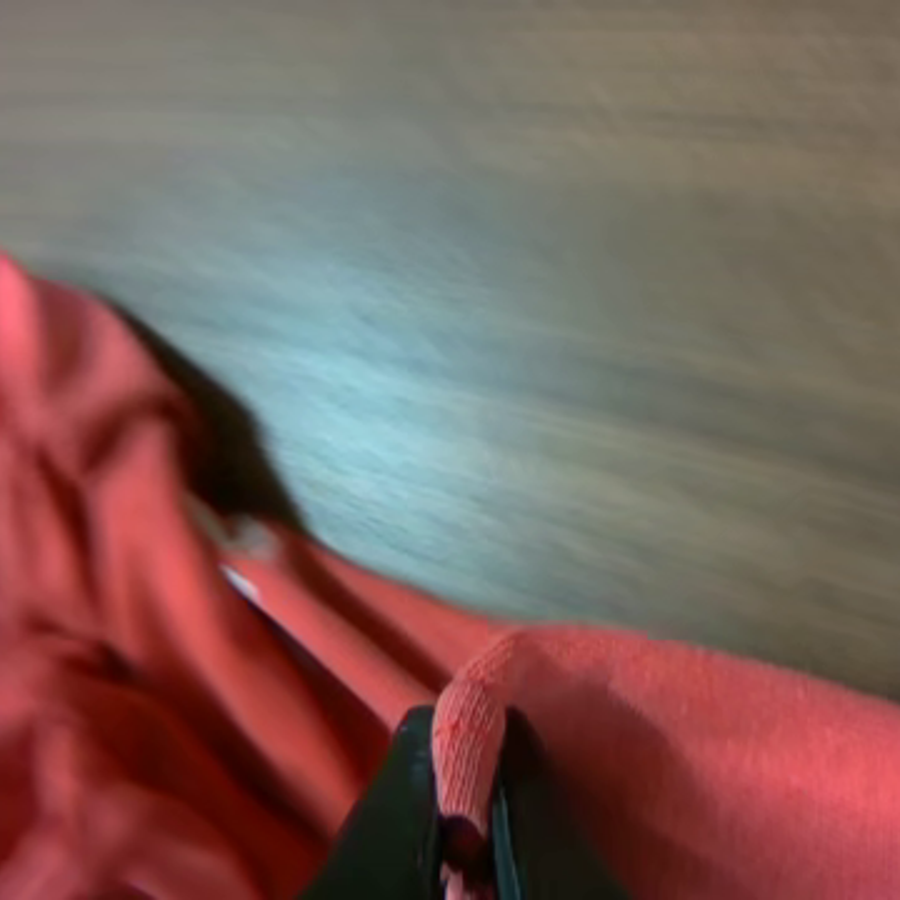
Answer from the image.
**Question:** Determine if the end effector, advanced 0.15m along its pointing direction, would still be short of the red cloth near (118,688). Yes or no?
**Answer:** No

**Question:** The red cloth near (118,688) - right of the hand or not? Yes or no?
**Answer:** No

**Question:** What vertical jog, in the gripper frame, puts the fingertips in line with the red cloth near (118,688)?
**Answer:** Down 0.049m

